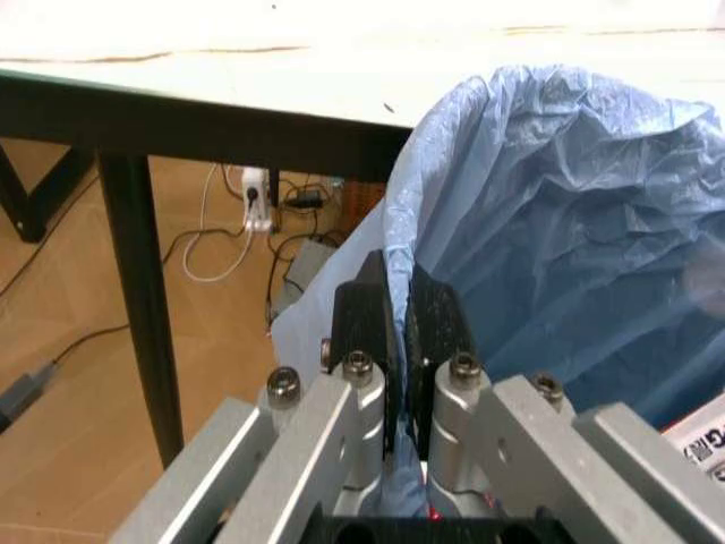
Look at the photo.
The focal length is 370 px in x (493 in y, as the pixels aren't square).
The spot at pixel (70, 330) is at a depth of 98.0cm.
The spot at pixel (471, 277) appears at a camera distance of 20.4cm.
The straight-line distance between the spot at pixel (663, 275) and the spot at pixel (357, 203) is 88.6cm.
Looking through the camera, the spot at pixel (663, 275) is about 19.0cm away.
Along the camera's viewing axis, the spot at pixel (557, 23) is 33.8cm out.
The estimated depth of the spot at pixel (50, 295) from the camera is 104.1cm.
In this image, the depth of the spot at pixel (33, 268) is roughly 108.9cm.
